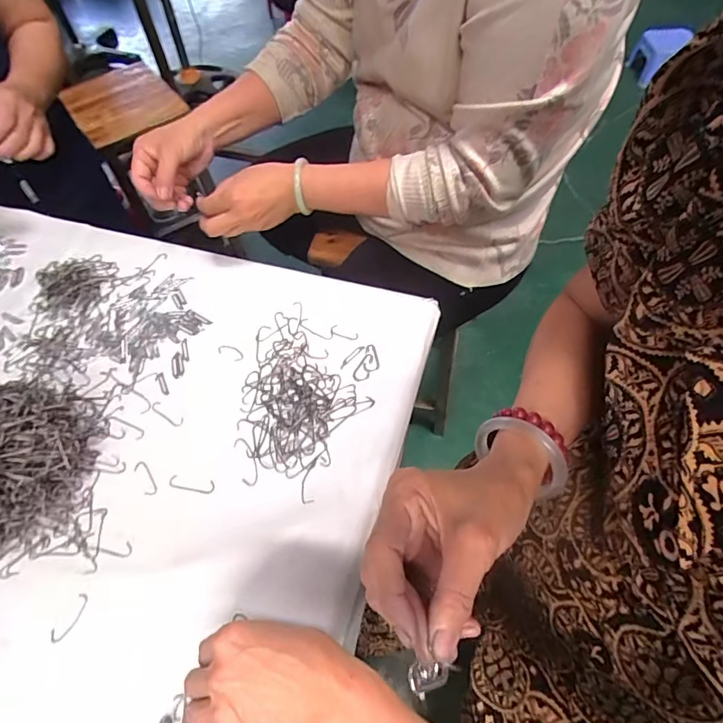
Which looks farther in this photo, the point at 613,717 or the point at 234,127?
the point at 234,127

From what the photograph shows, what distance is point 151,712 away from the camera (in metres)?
0.36

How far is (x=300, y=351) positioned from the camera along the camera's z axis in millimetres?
524

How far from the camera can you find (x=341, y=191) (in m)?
0.54

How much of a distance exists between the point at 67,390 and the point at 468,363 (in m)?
1.08

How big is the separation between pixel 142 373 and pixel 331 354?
0.21 metres

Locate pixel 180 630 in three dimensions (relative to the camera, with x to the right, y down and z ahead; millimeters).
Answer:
(-147, 219, 384)

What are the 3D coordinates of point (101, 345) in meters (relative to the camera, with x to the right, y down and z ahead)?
(-0.294, -0.018, 0.533)

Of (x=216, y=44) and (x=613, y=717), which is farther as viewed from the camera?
(x=216, y=44)

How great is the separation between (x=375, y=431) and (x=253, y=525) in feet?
0.47

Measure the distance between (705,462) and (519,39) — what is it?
1.162 ft

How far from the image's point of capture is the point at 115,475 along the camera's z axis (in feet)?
1.50

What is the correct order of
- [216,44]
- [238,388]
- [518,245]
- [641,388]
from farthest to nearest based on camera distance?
[216,44], [518,245], [238,388], [641,388]

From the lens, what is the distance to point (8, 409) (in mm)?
398

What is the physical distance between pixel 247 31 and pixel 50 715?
7.734 ft

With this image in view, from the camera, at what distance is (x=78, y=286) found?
0.57m

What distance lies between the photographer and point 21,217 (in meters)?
0.64

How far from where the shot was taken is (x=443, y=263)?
651 millimetres

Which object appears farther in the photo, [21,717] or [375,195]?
[375,195]

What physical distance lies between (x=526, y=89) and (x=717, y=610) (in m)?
0.40

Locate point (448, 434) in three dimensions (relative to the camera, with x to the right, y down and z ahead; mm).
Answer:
(244, 205, 1331)

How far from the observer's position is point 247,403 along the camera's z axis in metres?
0.49

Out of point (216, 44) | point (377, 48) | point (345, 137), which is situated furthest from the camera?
point (216, 44)
